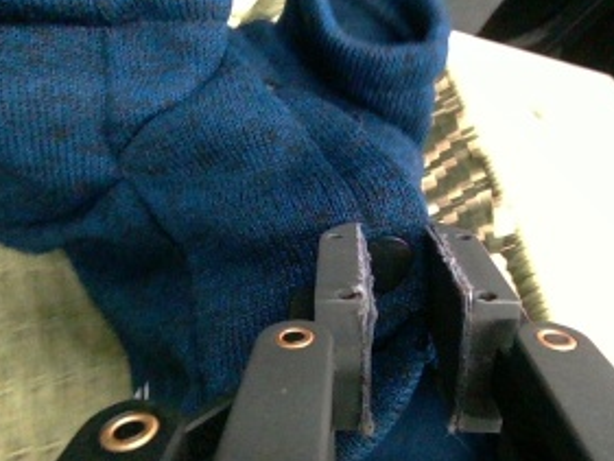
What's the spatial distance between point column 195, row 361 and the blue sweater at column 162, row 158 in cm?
~5 centimeters
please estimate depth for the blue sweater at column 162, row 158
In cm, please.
~13 centimeters
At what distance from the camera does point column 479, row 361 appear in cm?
~8 centimeters
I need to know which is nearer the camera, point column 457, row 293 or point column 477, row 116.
Point column 457, row 293
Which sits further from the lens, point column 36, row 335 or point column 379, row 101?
Point column 36, row 335
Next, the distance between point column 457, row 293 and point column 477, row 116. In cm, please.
~17 centimeters
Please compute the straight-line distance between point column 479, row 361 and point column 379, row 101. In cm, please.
~10 centimeters
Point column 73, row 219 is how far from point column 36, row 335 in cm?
~10 centimeters
